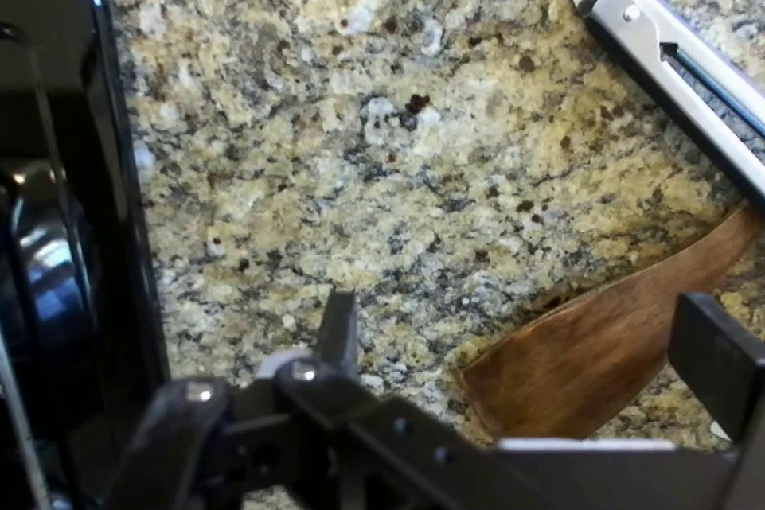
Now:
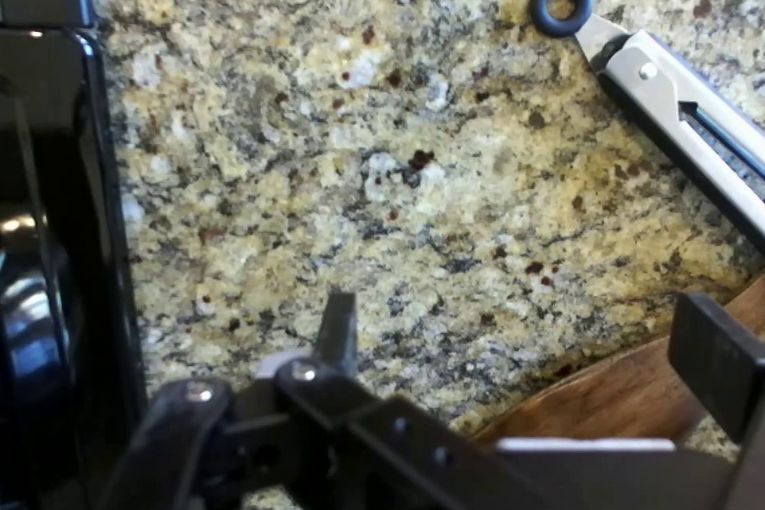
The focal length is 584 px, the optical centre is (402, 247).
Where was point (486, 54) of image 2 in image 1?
[478, 0]
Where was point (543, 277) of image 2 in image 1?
[533, 214]
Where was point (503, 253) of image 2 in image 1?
[496, 192]
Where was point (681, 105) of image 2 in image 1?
[663, 46]
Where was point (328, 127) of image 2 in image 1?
[328, 73]
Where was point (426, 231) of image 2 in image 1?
[423, 173]
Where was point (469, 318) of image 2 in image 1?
[464, 255]
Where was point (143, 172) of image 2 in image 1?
[153, 119]
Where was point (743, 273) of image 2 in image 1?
[720, 208]
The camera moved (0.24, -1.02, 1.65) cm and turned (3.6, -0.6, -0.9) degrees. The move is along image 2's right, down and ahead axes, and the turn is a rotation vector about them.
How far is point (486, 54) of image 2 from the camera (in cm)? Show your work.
In image 1: (478, 0)
Lens distortion: small
Corrected for the turn = (478, 0) rotated by (-3.6, 0.6, 0.9) degrees = (486, 43)
Disparity in y = 43 - 54 = -11 px
Pixels from centre = 43 - 247 = -204 px
Depth = (focal length * move down - pixels from centre * move ahead) / disparity = (584 * (-1.02) - (-204) * 1.65) / (-11) = (-595.68 - (-336.6)) / (-11) = -259.08 / (-11) = 23.6 cm
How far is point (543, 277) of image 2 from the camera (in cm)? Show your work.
In image 1: (533, 214)
Lens distortion: small
Corrected for the turn = (533, 214) rotated by (-3.6, 0.6, 0.9) degrees = (539, 253)
Disparity in y = 253 - 277 = -24 px
Pixels from centre = 253 - 247 = 6 px
Depth = (focal length * move down - pixels from centre * move ahead) / disparity = (584 * (-1.02) - 6 * 1.65) / (-24) = (-595.68 - 9.9) / (-24) = -605.58 / (-24) = 25.2 cm
